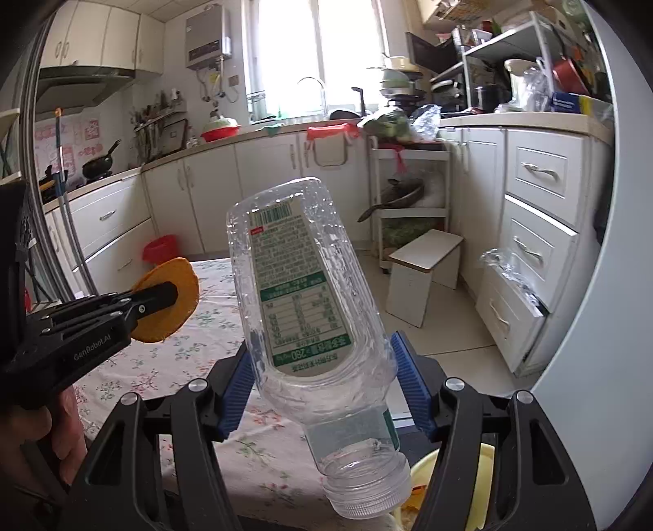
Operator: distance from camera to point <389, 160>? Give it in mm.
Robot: 1069 millimetres.
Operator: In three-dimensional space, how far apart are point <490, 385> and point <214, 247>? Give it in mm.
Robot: 1650 millimetres.
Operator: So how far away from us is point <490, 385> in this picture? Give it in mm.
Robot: 615 millimetres.
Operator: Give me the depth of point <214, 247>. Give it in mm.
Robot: 1536 millimetres.
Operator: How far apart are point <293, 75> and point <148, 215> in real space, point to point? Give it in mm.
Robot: 1486 millimetres.
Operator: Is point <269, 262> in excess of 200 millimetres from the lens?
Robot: No.
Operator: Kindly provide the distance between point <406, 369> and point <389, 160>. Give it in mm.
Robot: 1162 millimetres.
